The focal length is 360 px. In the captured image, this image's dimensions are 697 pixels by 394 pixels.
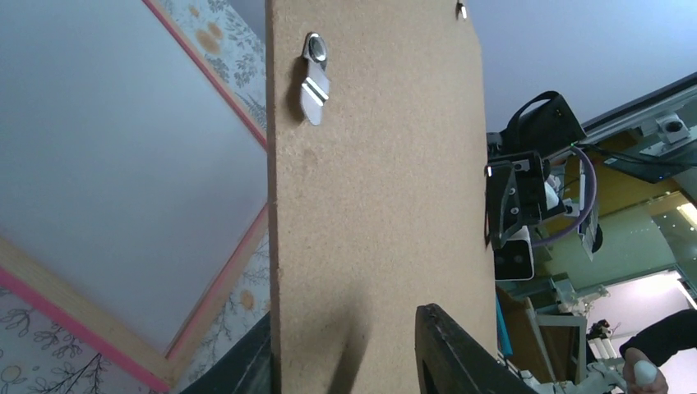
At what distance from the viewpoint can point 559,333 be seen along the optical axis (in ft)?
5.727

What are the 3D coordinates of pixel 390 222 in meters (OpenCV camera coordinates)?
(0.014, 0.009, 0.121)

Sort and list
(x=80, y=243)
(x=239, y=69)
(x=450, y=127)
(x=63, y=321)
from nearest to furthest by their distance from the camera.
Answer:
(x=450, y=127), (x=63, y=321), (x=80, y=243), (x=239, y=69)

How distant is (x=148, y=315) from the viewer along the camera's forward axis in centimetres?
29.1

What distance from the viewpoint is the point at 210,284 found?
1.158 feet

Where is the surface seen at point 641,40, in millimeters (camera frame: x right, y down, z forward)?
(552, -295, 667)

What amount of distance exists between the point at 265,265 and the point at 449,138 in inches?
11.94

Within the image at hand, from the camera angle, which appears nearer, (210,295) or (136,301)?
(136,301)

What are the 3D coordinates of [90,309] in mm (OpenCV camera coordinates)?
(-182, 80, 246)

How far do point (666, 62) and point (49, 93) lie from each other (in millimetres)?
976

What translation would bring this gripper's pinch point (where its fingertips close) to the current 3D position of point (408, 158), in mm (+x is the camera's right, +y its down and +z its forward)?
(21, -49, 44)

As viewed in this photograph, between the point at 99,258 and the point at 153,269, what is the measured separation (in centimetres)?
4.3

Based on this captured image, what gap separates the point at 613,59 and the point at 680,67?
13.0cm

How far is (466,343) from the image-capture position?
0.068 meters

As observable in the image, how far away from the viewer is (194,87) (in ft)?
1.492

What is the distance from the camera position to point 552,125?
1.213 ft

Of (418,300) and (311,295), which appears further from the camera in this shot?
(418,300)

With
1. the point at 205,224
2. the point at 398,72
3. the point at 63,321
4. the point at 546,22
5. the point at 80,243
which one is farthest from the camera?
the point at 546,22

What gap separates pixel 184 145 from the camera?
0.402 meters

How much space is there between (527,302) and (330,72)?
2.078 meters

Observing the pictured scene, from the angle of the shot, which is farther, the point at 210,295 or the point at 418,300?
the point at 210,295

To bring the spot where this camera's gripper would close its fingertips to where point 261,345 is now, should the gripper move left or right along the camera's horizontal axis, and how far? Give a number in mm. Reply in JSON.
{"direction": "left", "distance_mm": 19}

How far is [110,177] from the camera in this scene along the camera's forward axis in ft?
1.036

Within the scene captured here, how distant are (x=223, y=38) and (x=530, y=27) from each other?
1.835 ft

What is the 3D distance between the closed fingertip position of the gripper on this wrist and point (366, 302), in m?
0.009

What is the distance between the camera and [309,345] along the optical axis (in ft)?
0.253

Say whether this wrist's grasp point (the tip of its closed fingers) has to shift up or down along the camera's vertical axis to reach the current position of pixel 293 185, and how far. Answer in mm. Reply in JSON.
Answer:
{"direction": "up", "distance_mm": 37}
